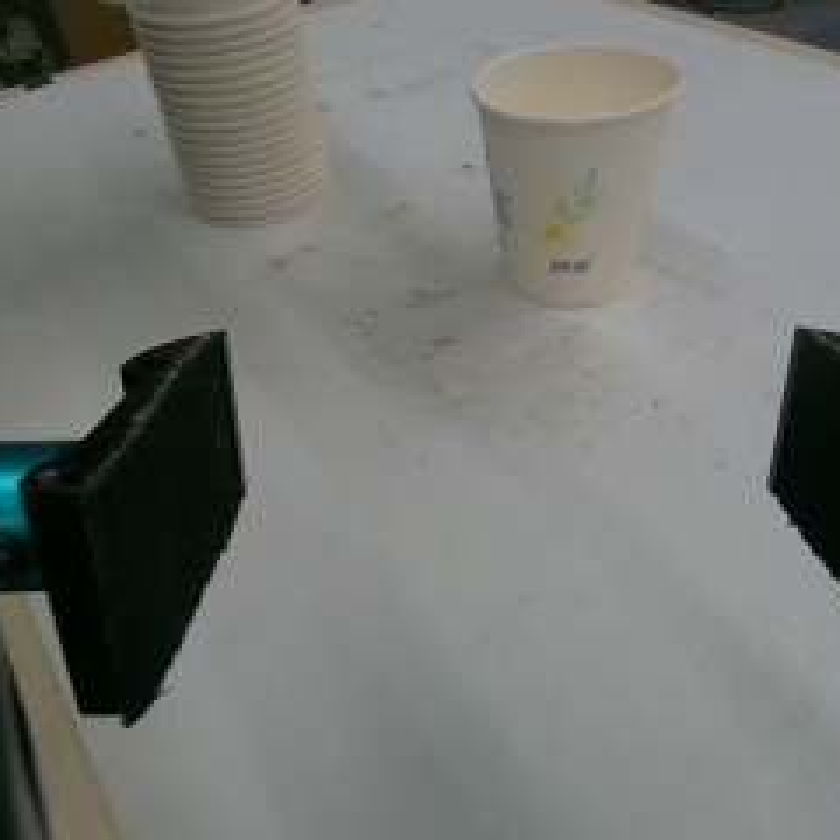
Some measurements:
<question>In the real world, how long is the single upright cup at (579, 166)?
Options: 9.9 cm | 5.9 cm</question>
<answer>9.9 cm</answer>
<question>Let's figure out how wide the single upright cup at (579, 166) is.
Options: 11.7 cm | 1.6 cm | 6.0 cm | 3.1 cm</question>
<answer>6.0 cm</answer>
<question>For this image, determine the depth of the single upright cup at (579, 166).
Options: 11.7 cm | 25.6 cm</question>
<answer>25.6 cm</answer>
